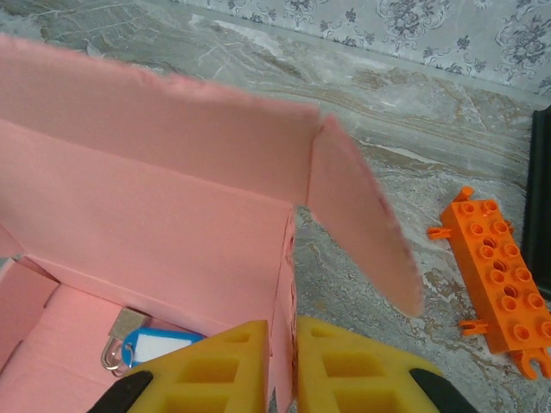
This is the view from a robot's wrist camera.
### Estimate the true distance between the point at 502,205 and the point at 458,353. Give it in cm. Just the number.
12.1

### Distance from camera: which is greater, the point at 452,165 or the point at 116,346?
point at 452,165

### How far from the camera would you say the can at pixel 499,45 is in cm? Just the number.
Can not found

